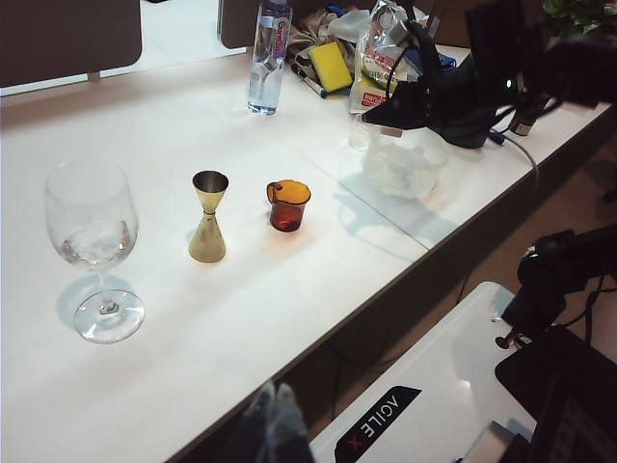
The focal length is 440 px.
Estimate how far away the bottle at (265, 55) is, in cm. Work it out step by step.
Actual span ≈ 5.9 cm
Edge pixels: (253, 54), (283, 58)
Apparent span = √((283 − 253)² + (58 − 54)²) = 30 px
Depth = focal length × actual span / apparent span = 440 × 5.9 / 30 = 86.5 cm
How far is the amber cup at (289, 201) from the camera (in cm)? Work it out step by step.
Actual span ≈ 8.1 cm
Edge pixels: (286, 179), (293, 231)
Apparent span = √((293 − 286)² + (231 − 179)²) = 52 px
Depth = focal length × actual span / apparent span = 440 × 8.1 / 52 = 68.5 cm
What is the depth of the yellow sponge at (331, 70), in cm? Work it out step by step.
Actual span ≈ 10.4 cm
Edge pixels: (321, 45), (339, 88)
Apparent span = √((339 − 321)² + (88 − 45)²) = 47 px
Depth = focal length × actual span / apparent span = 440 × 10.4 / 47 = 97.4 cm
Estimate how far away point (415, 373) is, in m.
0.553
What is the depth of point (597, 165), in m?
2.694
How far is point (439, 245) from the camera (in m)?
0.745
